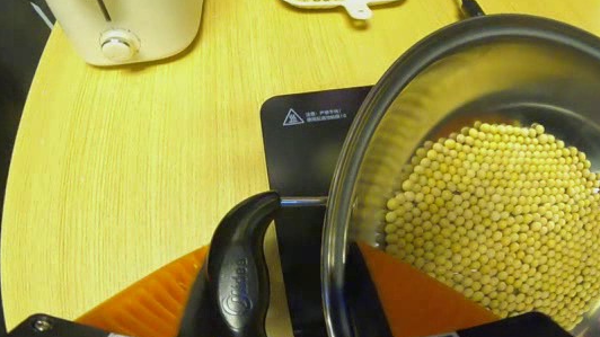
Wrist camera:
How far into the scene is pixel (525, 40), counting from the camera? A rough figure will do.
17 cm
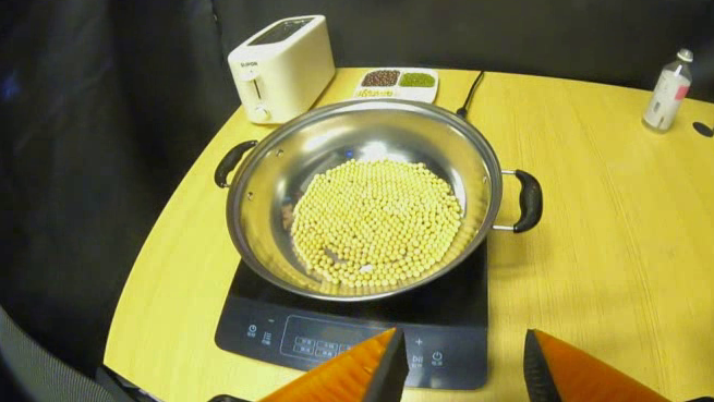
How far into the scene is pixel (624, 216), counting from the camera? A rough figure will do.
35 cm
